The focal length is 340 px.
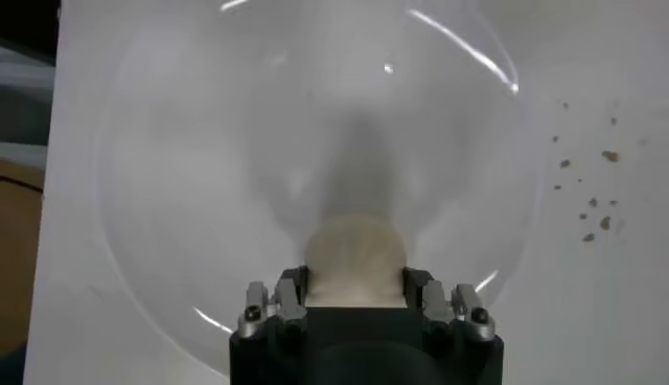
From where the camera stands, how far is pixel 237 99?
257mm

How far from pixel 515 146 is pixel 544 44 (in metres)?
0.095

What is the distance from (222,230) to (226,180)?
38 mm

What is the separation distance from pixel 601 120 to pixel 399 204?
0.191m

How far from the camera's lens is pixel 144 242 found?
9.53 inches

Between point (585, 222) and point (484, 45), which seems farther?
point (585, 222)

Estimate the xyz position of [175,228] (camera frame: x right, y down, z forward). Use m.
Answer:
(-0.120, 0.025, 0.250)

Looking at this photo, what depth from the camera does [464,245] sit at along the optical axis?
27.2 centimetres

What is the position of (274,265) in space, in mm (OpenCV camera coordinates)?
(-49, 54, 261)

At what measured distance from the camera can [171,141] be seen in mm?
249

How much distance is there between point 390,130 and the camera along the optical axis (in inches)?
10.53

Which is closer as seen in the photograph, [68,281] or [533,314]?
[68,281]

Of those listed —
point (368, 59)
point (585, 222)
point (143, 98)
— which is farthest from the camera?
point (585, 222)

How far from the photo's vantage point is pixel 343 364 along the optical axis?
12.8 cm

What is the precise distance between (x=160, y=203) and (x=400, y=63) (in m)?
0.209

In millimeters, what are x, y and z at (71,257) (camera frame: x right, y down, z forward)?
(-196, 47, 249)

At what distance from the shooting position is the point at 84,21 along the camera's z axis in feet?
0.836

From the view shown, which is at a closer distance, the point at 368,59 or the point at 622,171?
the point at 368,59

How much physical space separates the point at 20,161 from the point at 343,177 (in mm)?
874

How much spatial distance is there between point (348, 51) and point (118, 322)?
266 mm

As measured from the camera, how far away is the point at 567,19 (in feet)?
0.939

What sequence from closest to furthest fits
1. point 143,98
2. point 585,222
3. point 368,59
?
1. point 143,98
2. point 368,59
3. point 585,222

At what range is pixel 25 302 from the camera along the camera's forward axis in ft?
3.070
